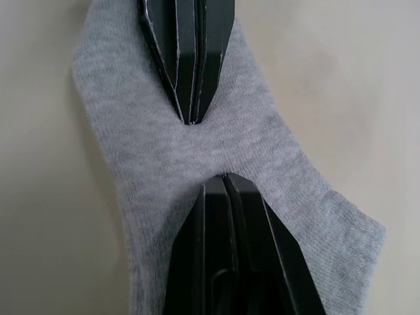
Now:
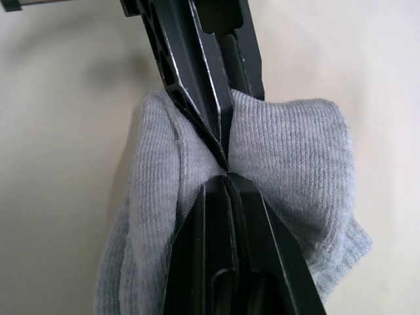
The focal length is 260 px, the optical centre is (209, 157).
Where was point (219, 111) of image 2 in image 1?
moved
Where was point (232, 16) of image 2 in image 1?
moved
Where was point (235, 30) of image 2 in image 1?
moved
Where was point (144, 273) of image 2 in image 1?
moved
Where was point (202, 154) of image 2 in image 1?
hidden
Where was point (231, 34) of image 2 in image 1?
moved
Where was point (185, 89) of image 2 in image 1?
moved
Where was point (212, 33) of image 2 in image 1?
moved
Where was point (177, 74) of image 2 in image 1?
moved
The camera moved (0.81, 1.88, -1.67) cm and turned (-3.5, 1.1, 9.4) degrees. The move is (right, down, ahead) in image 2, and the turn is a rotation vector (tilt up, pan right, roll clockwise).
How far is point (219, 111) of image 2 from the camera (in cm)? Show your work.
Match in image 1: it moved, so can't triangulate
Estimated depth ≈ 9.3 cm
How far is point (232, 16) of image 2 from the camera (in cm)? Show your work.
Match in image 1: it moved, so can't triangulate
Estimated depth ≈ 9.6 cm
